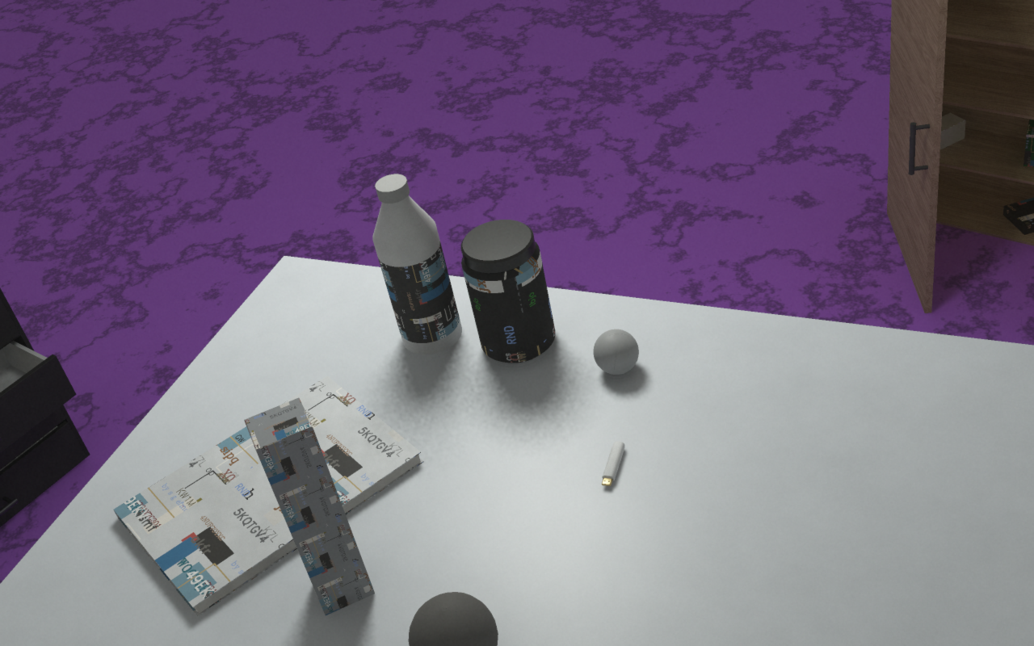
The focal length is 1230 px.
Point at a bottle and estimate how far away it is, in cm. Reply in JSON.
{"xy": [414, 270], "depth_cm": 117.4}
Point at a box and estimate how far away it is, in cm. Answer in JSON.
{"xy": [310, 504], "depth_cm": 92.9}
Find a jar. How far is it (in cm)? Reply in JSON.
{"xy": [507, 291], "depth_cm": 114.2}
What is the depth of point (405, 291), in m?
1.189
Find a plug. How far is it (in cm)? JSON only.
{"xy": [613, 463], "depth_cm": 106.5}
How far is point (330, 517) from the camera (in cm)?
94.4
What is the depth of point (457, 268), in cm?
296.3
